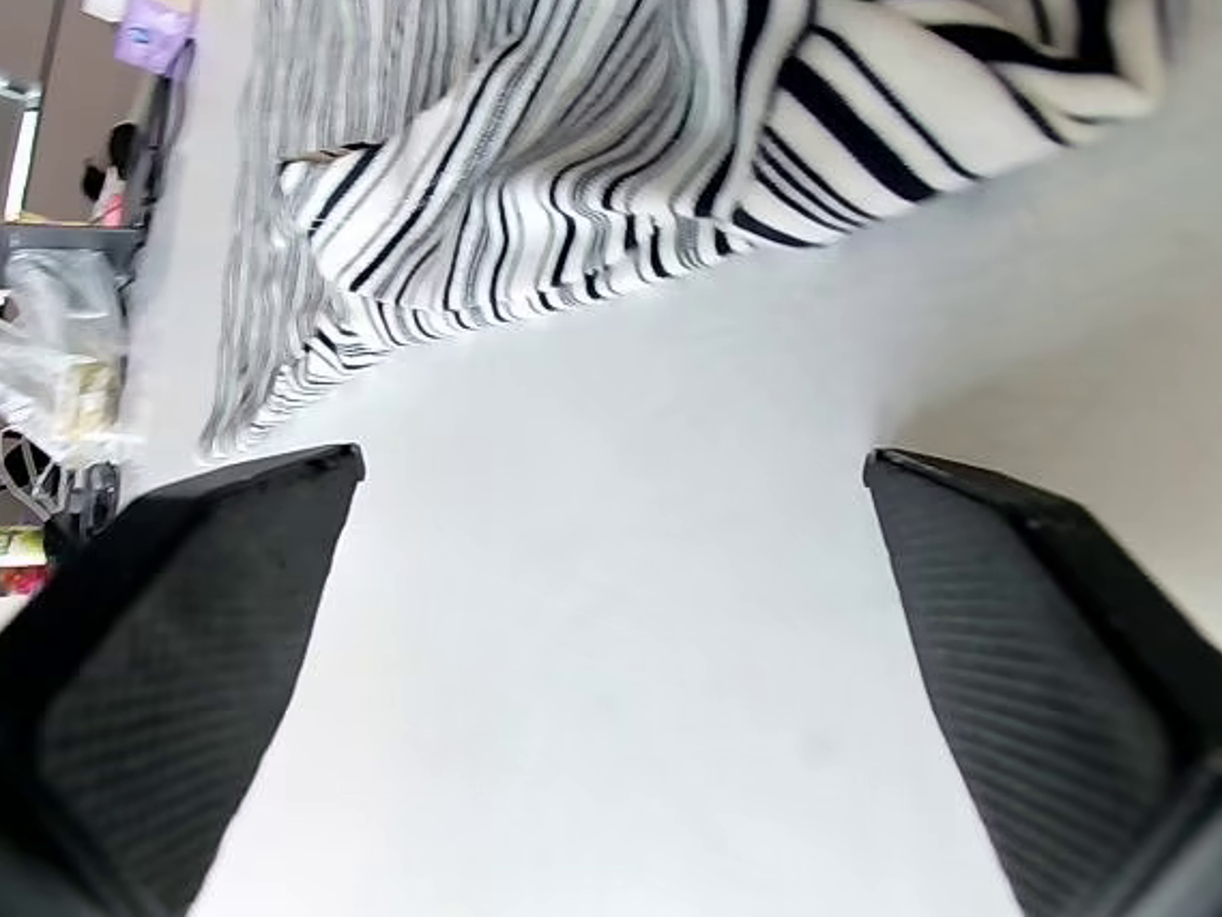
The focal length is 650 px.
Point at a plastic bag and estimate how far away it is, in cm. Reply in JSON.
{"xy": [44, 368], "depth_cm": 76.3}
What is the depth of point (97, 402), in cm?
79.6
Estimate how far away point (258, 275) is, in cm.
35.3
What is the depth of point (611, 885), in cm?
13.5
